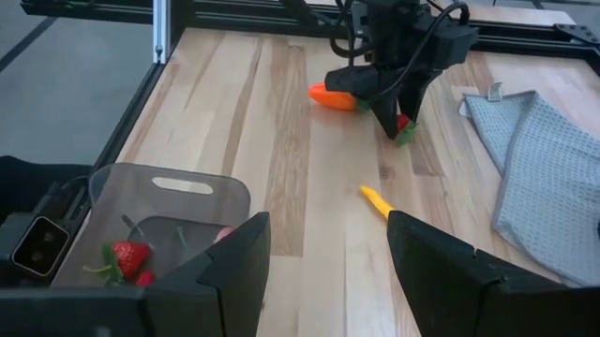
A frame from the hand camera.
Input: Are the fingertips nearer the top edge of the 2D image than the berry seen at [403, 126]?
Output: no
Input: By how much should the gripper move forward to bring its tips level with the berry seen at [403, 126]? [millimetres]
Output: 285 millimetres
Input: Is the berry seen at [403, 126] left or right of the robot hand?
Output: right
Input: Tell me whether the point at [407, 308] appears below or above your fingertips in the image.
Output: below
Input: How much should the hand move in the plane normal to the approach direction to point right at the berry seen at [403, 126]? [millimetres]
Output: right: 119 millimetres; down: 28 millimetres
